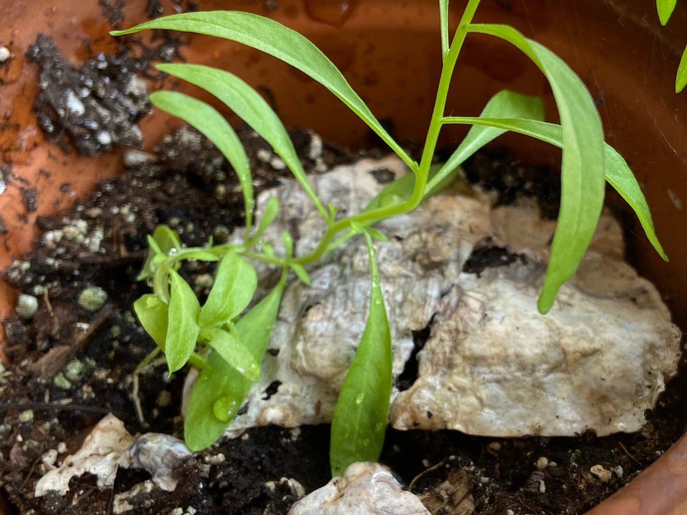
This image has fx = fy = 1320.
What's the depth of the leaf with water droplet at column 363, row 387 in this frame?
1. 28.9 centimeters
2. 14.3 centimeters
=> 1. 28.9 centimeters
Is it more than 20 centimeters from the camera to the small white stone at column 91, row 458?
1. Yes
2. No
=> 1. Yes
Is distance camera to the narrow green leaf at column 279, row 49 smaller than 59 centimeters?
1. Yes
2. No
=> 1. Yes
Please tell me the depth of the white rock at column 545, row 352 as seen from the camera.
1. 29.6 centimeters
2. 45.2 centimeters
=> 1. 29.6 centimeters
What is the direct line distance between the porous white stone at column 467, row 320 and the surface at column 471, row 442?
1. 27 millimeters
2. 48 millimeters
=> 1. 27 millimeters
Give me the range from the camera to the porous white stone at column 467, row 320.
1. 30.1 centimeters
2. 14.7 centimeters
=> 1. 30.1 centimeters
